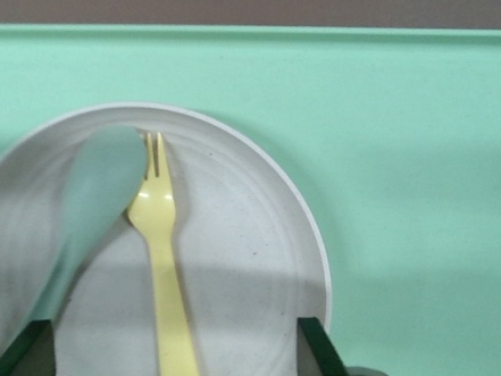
Query: The light green tray located at (420,139) is how far from the camera?
Result: 23 centimeters from the camera.
Query: The fork located at (150,212) is how far from the camera?
Result: 22 centimeters from the camera.
Query: The off-white plate located at (249,245) is how far from the camera?
Result: 24 centimeters from the camera.
Query: Estimate how far the off-white plate located at (249,245) sits to the left or right of the gripper tips.
Result: Just about 4 centimeters right.
Query: I want to point straight at the fork located at (150,212). In my camera view, up or down?
Result: Up.
Query: By how much, and which way, is the light green tray located at (420,139) off to the side of the gripper?
Result: Roughly 12 centimeters right.
